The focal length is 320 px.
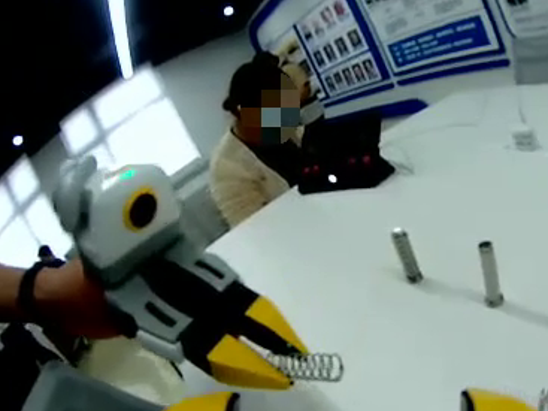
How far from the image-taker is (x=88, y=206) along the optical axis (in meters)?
0.169

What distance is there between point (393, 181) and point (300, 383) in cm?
39.0

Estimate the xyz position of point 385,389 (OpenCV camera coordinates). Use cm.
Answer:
(7.5, 13.1, 18.5)

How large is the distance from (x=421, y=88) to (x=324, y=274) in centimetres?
261.8

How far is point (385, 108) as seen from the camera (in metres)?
2.942

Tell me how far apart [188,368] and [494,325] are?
0.336 meters

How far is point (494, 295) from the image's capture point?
18.7cm

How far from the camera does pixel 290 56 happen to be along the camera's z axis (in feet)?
12.382

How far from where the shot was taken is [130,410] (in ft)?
0.756

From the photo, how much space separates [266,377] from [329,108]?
152.13 inches

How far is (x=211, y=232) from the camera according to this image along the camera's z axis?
3.952 feet

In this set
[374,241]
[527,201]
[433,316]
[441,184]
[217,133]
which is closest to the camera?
[433,316]

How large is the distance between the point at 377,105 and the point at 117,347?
3513mm

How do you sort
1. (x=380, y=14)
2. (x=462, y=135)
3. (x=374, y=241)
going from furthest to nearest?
1. (x=380, y=14)
2. (x=462, y=135)
3. (x=374, y=241)

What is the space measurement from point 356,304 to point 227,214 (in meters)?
0.707

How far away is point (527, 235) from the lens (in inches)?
9.05

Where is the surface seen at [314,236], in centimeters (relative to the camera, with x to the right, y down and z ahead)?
(6.2, 4.8, 48.0)

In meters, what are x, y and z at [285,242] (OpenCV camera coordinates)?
(0.019, 0.061, 0.512)

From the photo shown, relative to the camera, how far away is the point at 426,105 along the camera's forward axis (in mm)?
2469

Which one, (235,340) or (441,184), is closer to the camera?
(235,340)

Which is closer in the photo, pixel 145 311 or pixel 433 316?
pixel 145 311

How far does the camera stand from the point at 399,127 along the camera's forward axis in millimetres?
862

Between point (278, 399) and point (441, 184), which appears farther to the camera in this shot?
point (441, 184)
